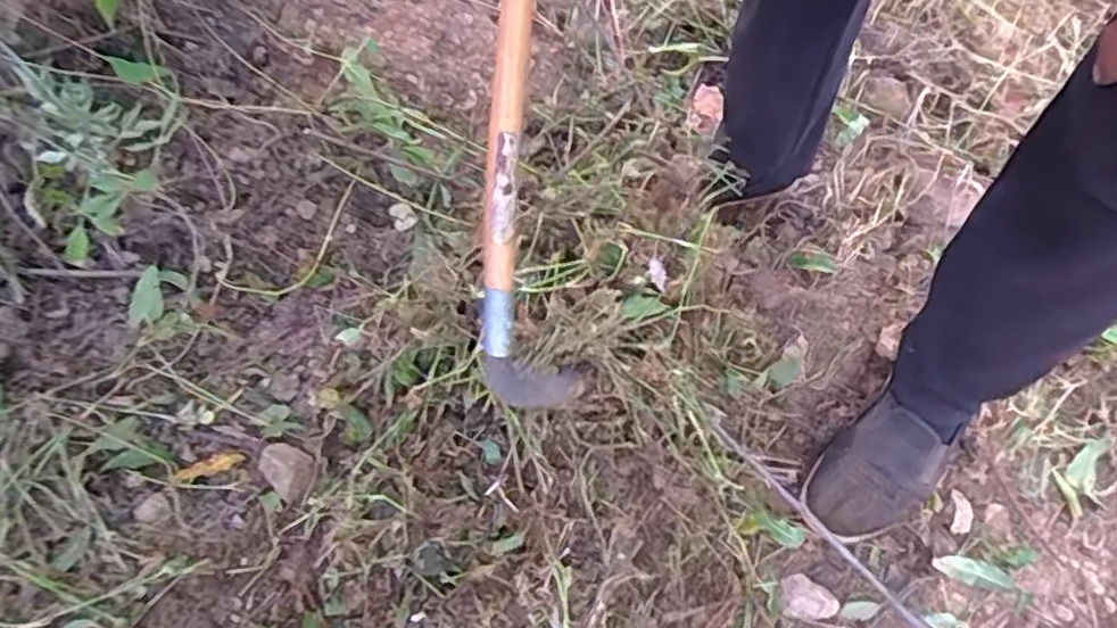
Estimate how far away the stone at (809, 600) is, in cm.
69.1
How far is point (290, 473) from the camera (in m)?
0.752
